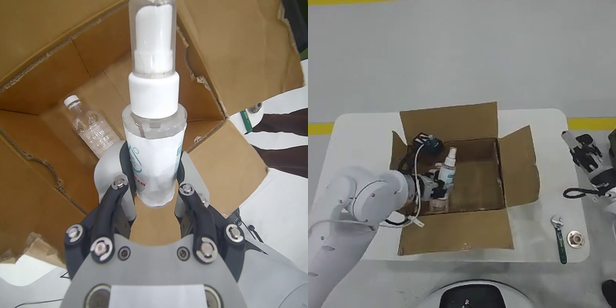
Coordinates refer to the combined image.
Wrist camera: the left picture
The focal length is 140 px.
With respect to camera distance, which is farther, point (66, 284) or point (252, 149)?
point (66, 284)

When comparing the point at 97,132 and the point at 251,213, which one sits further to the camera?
the point at 251,213

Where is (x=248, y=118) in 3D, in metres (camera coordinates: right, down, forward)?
(0.320, -0.121, 0.461)

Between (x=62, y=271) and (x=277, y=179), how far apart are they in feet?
7.256

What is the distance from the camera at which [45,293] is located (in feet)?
3.212

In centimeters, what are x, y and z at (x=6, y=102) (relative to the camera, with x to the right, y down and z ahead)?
(-21.8, -7.7, 19.2)

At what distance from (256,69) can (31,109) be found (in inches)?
15.56

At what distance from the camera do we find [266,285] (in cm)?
30.7

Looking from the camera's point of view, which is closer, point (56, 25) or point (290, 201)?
point (56, 25)

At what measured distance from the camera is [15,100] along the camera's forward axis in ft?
0.670

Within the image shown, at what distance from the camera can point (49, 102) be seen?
0.286 metres

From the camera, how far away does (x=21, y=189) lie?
0.154m

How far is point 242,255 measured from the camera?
0.061 m

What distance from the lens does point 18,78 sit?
0.564 feet

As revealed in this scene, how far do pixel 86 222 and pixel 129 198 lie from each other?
2.8 centimetres

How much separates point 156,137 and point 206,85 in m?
0.205

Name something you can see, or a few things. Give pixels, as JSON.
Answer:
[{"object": "water bottle", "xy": [95, 131]}]

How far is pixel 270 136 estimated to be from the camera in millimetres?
1306
